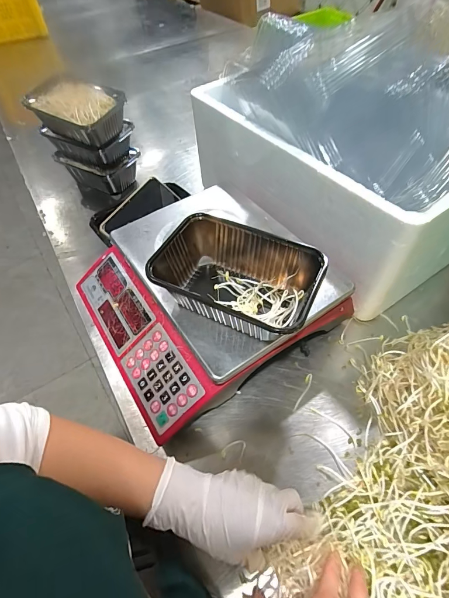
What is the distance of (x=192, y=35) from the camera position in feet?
4.570

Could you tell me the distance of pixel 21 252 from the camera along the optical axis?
1.993m

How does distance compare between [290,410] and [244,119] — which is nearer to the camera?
[290,410]

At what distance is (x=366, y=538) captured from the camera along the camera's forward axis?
0.336 m

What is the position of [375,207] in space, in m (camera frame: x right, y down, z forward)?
(0.172, -0.105, 0.370)

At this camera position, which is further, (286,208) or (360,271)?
(286,208)

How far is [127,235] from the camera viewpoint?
496 millimetres

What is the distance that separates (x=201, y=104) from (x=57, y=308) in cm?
142.5

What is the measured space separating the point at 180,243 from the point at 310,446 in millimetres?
299

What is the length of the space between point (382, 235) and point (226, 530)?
0.347m

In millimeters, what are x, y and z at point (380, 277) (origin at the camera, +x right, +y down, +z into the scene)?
(203, -29, 423)

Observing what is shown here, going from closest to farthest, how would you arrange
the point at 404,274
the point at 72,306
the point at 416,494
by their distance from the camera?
the point at 416,494, the point at 404,274, the point at 72,306

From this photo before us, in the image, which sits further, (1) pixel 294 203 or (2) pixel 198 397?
(1) pixel 294 203

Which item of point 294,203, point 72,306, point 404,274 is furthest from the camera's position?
point 72,306

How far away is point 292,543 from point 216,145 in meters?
0.629

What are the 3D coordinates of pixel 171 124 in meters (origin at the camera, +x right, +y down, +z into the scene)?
(-0.155, -0.504, 0.940)

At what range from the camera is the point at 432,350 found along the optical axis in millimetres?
419

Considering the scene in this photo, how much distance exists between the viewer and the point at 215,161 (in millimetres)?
659

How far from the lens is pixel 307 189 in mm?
453

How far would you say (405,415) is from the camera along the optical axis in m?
0.404

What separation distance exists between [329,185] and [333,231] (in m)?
0.062

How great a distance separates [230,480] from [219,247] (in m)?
0.272

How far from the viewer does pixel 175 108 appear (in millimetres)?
1017
